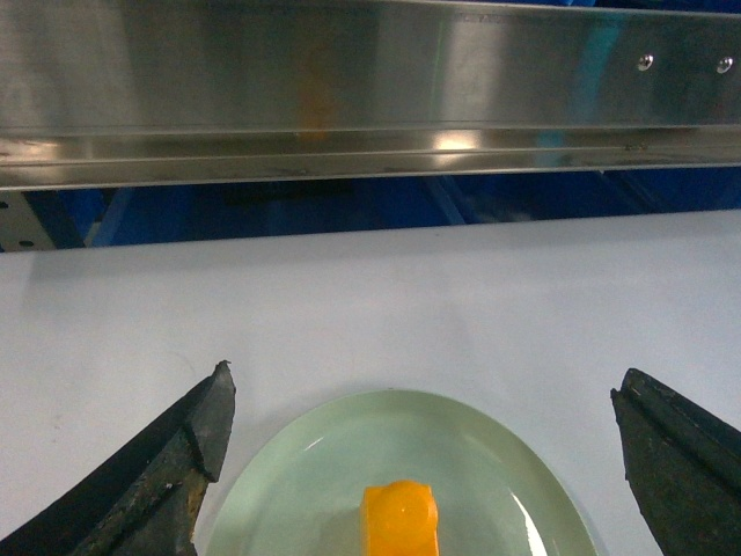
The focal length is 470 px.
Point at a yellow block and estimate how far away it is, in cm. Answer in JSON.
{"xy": [398, 519], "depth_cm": 18.9}
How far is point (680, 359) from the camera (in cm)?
33.3
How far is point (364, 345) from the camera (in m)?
0.309
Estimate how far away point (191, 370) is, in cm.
28.4
